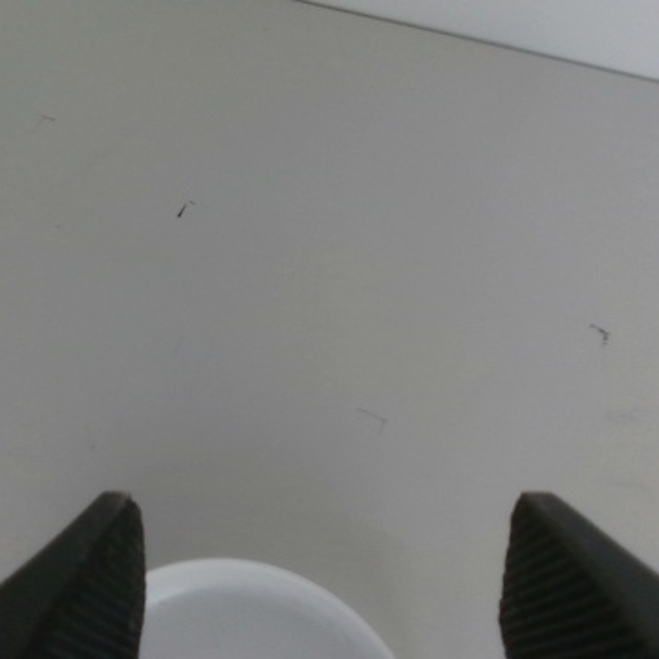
Compute the x-y correction (end-effector frame, no approach) needed to point the gripper at the white bowl at 233,610.
0.028 m left; 0.170 m down
Range to the white bowl at 233,610?
roughly 0.362 m
